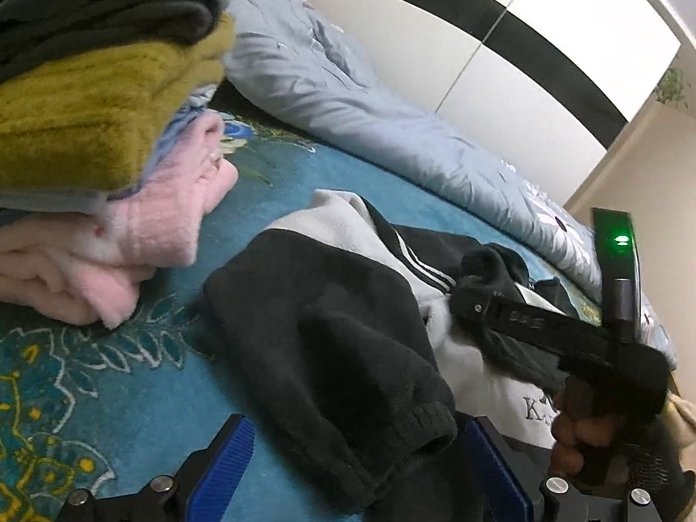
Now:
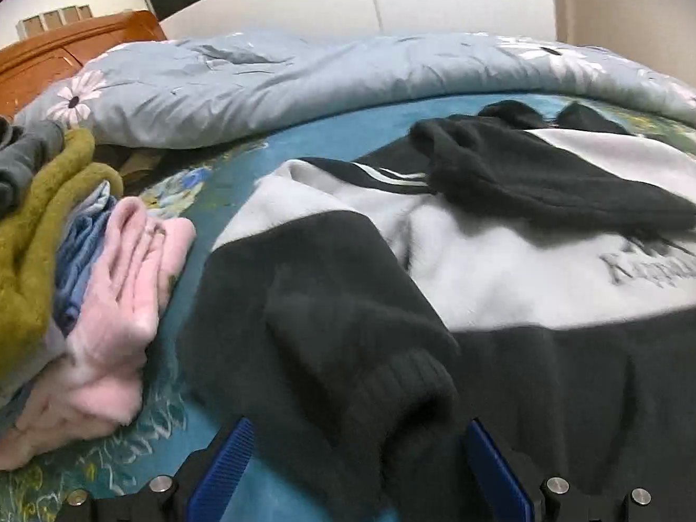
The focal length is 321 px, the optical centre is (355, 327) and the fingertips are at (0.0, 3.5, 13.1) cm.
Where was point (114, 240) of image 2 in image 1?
[197, 146]
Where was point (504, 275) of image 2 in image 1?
[471, 380]
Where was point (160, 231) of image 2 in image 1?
[216, 165]
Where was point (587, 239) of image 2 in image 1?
[520, 382]
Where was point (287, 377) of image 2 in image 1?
[310, 373]
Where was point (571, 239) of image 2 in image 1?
[510, 378]
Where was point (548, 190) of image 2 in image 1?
[509, 337]
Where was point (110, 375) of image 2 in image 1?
[126, 271]
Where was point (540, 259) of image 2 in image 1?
[491, 380]
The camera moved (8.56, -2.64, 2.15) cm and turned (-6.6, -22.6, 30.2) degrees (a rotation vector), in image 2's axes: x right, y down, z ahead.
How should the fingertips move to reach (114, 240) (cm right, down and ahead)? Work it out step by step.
In image 1: (197, 146)
Lens distortion: too large to triangulate
Depth ≈ 17.5 cm
Right of the camera ≈ -17.2 cm
Down from the camera ≈ -6.2 cm
From the fingertips = (right, down, depth) − fingertips = (-17.2, -6.2, 17.5) − (0.0, 3.5, 13.1) = (-17.2, -9.7, 4.4) cm
If I closed now, would that point be between the fingertips? no
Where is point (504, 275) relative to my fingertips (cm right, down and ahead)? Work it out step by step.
In image 1: (471, 380)
Lens distortion: large, but it mostly cancels out here
With the camera's turn undone = (471, 380) rotated by (6.6, 22.6, -30.2) degrees = (647, 230)
Disparity in x = 647 − 504 = 143 px
Pixels from centre = 647 − 355 = 292 px
Depth = (focal length × move right − pixels from centre × move ahead) ÷ disparity = (321 × 8.56 − 292 × 2.15) ÷ 143 = (2747.76 − 627.8) ÷ 143 = 2119.96 ÷ 143 = 14.8 cm
Right of the camera ≈ 7.5 cm
Down from the camera ≈ -2.6 cm
From the fingertips = (right, down, depth) − fingertips = (7.5, -2.6, 14.8) − (0.0, 3.5, 13.1) = (7.5, -6.1, 1.7) cm
If I closed now, would that point be between the fingertips? no
